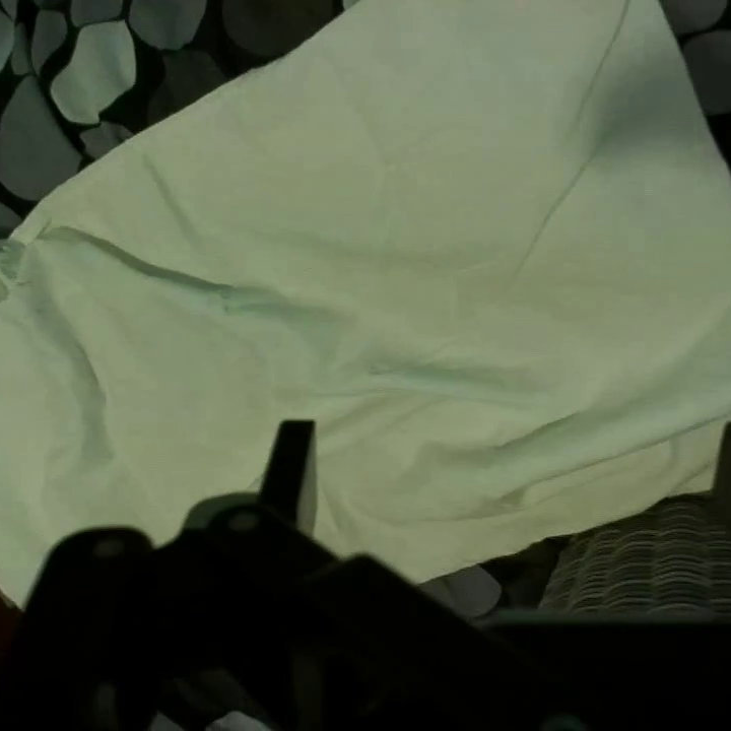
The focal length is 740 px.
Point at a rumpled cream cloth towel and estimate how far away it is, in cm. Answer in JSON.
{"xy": [429, 223], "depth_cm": 43.5}
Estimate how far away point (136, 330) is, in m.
0.561
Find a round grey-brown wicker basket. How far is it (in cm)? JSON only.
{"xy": [652, 557], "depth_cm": 44.1}
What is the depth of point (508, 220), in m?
0.412
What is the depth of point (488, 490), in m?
0.502
